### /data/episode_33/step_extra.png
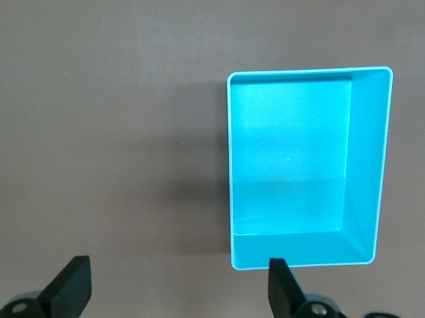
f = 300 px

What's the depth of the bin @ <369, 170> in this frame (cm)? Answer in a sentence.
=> In camera coordinates, the bin @ <369, 170> has a depth of 50.5 cm.
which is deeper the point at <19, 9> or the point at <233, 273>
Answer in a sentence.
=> Depth comparison of the point at <19, 9> and the point at <233, 273>: the farther is the point at <233, 273>.
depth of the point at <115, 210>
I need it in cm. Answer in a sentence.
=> Measured from the camera, the point at <115, 210> is 57.9 cm away.
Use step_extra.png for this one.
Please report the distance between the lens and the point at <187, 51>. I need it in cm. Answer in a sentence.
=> The depth of the point at <187, 51> is 51.9 cm.
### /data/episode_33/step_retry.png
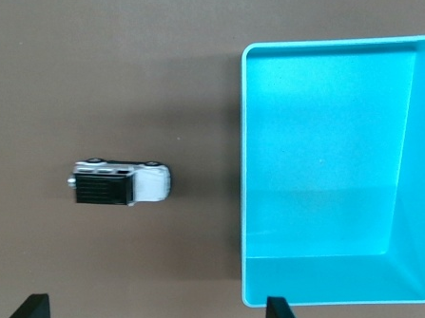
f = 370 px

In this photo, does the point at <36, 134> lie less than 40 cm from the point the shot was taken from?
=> no
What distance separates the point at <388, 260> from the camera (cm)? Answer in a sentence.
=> The camera is separated from the point at <388, 260> by 55.1 cm.
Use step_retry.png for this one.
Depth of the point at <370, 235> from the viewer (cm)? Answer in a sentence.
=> The range from the camera to the point at <370, 235> is 55.7 cm.
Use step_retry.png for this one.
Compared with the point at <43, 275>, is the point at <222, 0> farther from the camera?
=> no
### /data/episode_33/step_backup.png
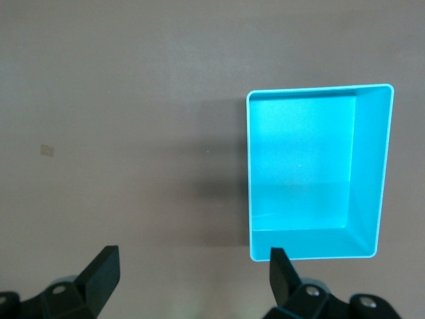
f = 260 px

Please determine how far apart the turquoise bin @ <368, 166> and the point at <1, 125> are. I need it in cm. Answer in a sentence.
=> A straight line from the turquoise bin @ <368, 166> to the point at <1, 125> would be 76.1 cm long.
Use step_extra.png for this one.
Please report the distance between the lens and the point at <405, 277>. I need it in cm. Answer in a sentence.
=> The point at <405, 277> appears at a camera distance of 64.0 cm.
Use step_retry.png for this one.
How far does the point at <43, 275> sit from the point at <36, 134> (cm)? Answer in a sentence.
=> The point at <36, 134> and the point at <43, 275> are 22.8 cm apart.
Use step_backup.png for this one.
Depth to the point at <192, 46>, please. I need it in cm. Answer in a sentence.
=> The z-distance from the camera to the point at <192, 46> is 50.4 cm.
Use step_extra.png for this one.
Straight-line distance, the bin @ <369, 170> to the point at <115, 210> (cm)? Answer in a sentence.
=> A string stretched from the bin @ <369, 170> to the point at <115, 210> would measure 45.8 cm.
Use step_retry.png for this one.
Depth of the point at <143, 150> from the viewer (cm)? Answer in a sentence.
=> The depth of the point at <143, 150> is 50.7 cm.
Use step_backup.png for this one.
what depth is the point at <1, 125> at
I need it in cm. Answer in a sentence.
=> The image puts the point at <1, 125> at a depth of 55.0 cm.
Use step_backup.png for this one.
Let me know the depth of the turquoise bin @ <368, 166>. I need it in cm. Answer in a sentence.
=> The turquoise bin @ <368, 166> appears at a camera distance of 48.4 cm.
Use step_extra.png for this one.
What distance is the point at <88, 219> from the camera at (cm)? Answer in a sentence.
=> Along the camera's viewing axis, the point at <88, 219> is 58.1 cm out.
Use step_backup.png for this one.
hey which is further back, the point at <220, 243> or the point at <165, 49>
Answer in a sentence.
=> Of the point at <220, 243> and the point at <165, 49>, the one with the larger depth is the point at <220, 243>.
